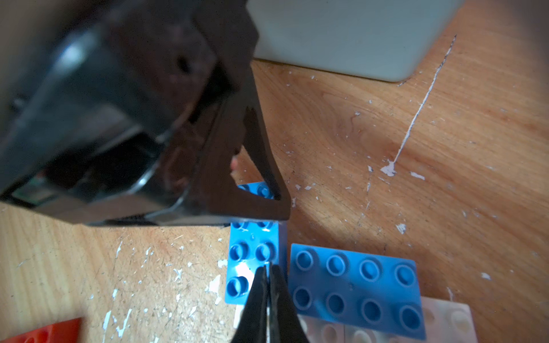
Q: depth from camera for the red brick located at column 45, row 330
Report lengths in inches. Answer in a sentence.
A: I'd estimate 5.2 in.
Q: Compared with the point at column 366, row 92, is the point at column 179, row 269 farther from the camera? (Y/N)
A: N
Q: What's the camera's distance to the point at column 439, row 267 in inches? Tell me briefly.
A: 4.9 in or so.
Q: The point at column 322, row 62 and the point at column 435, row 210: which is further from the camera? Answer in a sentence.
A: The point at column 322, row 62 lies farther out.
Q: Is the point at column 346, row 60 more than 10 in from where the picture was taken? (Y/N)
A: N
